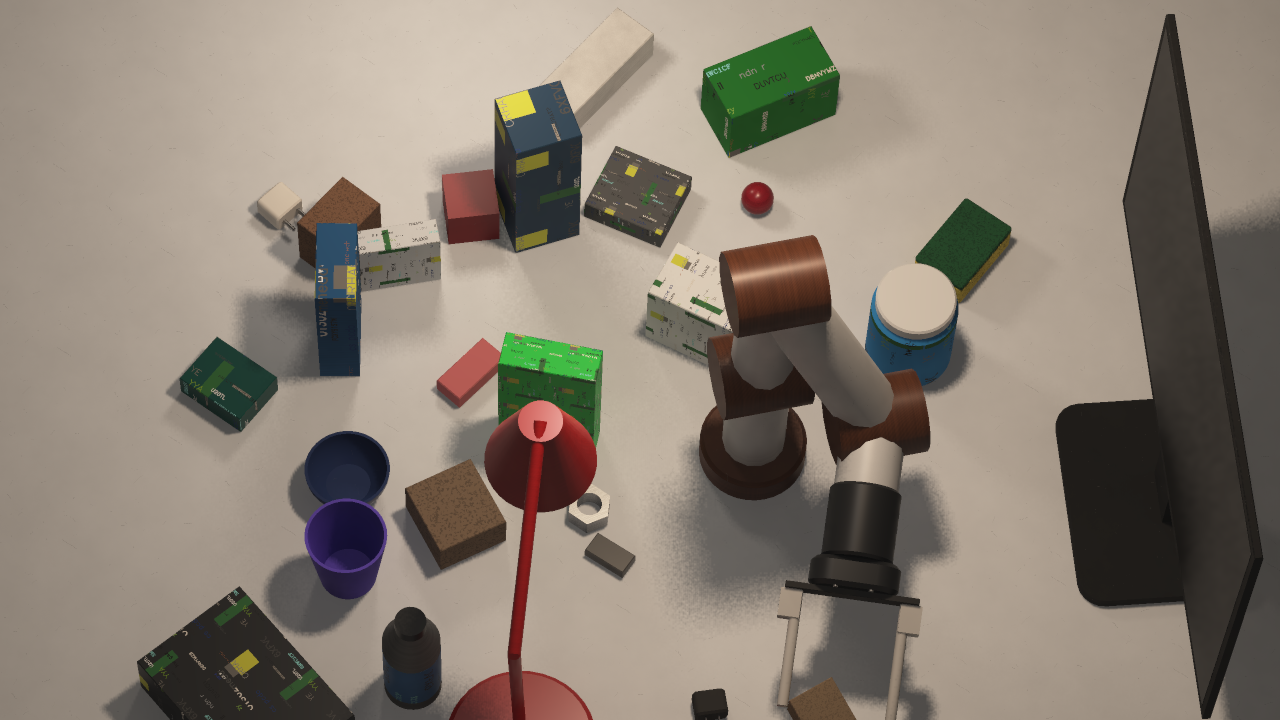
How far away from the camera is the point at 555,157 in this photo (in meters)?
4.59

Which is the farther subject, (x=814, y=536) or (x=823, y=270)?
(x=814, y=536)

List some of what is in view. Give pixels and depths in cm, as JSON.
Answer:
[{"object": "block", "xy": [469, 373], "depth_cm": 464.3}]

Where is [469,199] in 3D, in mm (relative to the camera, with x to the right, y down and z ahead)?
(-171, -161, 4700)

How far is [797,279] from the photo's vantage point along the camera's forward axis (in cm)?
425.8

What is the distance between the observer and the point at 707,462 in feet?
15.06

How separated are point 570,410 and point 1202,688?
665 mm

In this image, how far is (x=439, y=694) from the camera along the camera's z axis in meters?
4.50

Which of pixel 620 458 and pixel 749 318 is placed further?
pixel 620 458

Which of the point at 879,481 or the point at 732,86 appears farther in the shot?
the point at 732,86

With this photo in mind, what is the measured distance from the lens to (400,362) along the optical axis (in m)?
4.67

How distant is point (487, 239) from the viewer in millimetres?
4737

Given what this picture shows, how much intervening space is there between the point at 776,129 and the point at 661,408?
0.33 metres

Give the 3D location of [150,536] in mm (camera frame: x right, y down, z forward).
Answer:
(-478, 172, 4572)

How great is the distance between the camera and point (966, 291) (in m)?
4.71

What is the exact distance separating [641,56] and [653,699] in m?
0.71

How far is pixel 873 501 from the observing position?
441.5 centimetres

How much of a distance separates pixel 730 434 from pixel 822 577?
214mm
